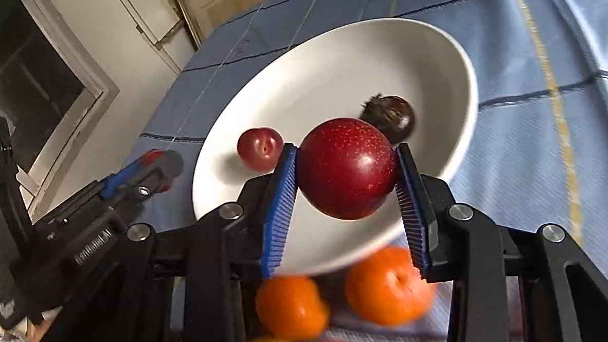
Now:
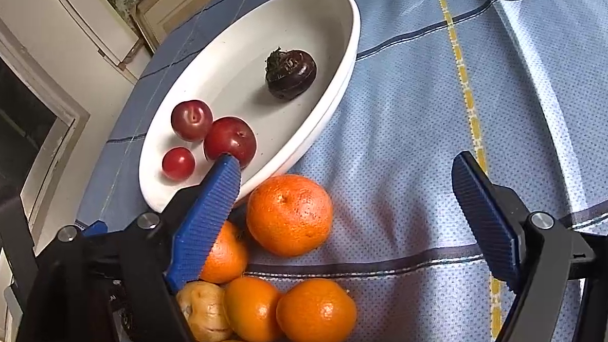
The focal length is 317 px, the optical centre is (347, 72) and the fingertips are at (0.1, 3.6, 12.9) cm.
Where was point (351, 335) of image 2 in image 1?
out of view
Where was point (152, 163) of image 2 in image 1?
[207, 185]
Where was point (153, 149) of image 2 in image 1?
[209, 172]
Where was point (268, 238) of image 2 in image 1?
[367, 307]
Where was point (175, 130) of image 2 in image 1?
[242, 157]
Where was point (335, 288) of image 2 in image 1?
out of view
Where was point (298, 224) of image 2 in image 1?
[408, 302]
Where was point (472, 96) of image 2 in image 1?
[577, 180]
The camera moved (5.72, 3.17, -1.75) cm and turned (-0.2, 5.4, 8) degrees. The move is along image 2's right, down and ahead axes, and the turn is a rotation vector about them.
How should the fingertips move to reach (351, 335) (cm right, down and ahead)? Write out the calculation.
Same point in image 1: out of view, so can't triangulate
Depth: about 11.4 cm
Right of the camera: about 0.2 cm
Down from the camera: about 12.8 cm
Offset = (right, down, depth) - fingertips = (0.2, 12.8, 11.4) - (0.1, 3.6, 12.9) = (0.1, 9.2, -1.5) cm
Would closing now pinch that exact spot? no
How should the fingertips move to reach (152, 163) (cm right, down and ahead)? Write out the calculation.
Same point in image 1: (207, 185)
Lens distortion: noticeable, but triangulation still works here
Without the rotation = (207, 185) rotated by (0.2, -5.4, -8) degrees = (188, 210)
Parallax in y = 210 - 163 = 47 px
Pixels from centre = 210 - 72 = 138 px
Depth = (focal length * move down - pixels from centre * move ahead) / parallax = (317 * 3.17 - 138 * (-1.75)) / 47 = (1004.89 - (-241.5)) / 47 = 1246.39 / 47 = 26.5 cm
Right of the camera: about -19.6 cm
Down from the camera: about 9.2 cm
Offset = (right, down, depth) - fingertips = (-19.6, 9.2, 26.5) - (0.1, 3.6, 12.9) = (-19.7, 5.6, 13.6) cm
Would closing now pinch that exact spot? no
